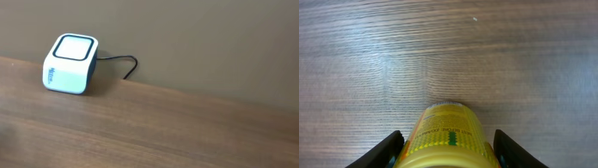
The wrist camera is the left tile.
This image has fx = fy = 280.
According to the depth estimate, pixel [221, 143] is 470mm from the camera.
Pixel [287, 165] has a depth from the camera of 442mm.
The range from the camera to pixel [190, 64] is 632mm.
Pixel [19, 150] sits 374mm from the camera.
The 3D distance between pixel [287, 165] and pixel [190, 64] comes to 283mm.
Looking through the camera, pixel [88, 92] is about 561mm away.
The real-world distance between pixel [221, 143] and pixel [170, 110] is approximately 121mm.
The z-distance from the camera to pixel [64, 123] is 453mm.
